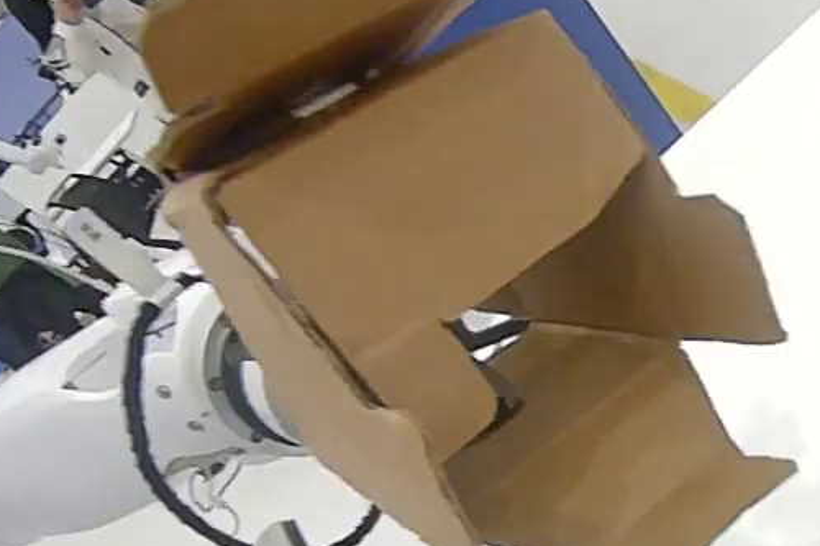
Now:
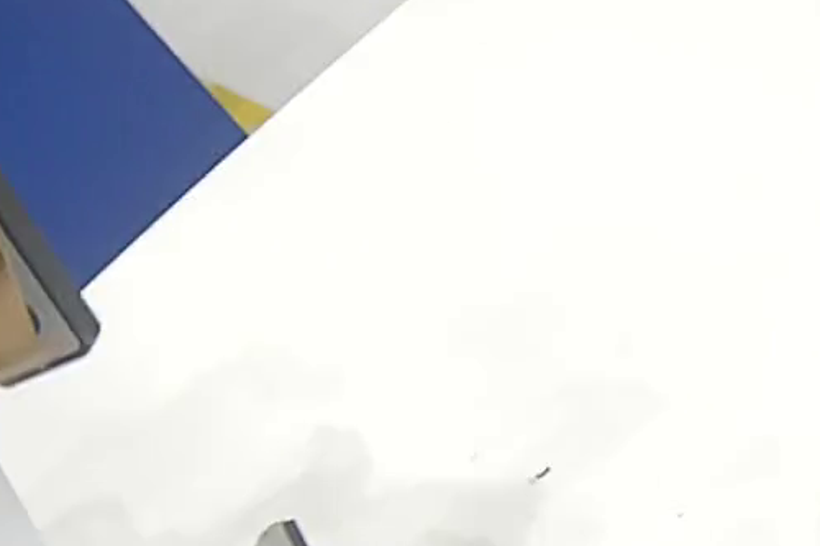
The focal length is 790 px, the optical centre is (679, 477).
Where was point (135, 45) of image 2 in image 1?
[578, 34]
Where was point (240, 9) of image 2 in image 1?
out of view
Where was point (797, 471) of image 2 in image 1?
out of view
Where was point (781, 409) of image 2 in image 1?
out of view
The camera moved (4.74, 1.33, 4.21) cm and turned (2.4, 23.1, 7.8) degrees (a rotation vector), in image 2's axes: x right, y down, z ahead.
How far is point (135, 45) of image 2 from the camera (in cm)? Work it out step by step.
Same point in image 1: (578, 34)
Lens distortion: too large to triangulate
Depth by eye ≈ 118.9 cm
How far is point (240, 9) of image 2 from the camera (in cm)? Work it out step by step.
Same point in image 1: out of view, so can't triangulate
Depth by eye ≈ 247.2 cm
